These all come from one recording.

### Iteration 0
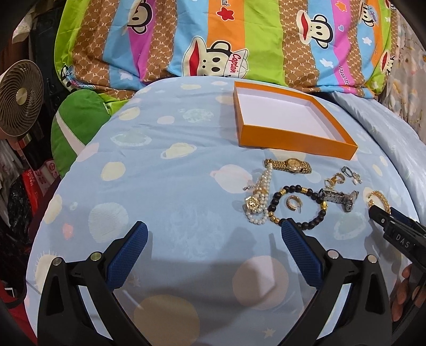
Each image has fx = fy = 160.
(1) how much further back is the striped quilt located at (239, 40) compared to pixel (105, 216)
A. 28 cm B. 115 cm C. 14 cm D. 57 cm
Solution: A
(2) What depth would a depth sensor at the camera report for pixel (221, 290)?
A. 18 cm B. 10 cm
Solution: B
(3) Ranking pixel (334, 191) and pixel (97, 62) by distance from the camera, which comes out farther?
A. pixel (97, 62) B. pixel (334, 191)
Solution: A

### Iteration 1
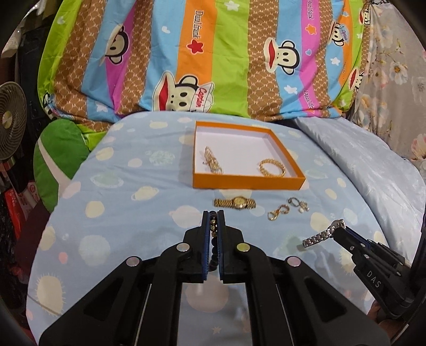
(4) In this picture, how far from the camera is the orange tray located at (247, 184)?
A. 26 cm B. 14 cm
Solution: A
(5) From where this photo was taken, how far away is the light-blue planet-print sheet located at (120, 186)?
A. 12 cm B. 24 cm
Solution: B
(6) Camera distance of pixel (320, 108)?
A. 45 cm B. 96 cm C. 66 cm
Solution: C
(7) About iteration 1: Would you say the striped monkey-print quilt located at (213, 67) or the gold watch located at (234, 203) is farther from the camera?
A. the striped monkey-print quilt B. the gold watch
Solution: A
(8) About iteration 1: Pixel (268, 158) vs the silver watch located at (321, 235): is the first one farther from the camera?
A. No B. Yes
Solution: B
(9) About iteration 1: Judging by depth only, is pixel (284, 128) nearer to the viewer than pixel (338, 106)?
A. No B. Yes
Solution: B
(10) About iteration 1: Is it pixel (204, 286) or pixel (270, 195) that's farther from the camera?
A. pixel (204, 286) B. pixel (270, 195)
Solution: B
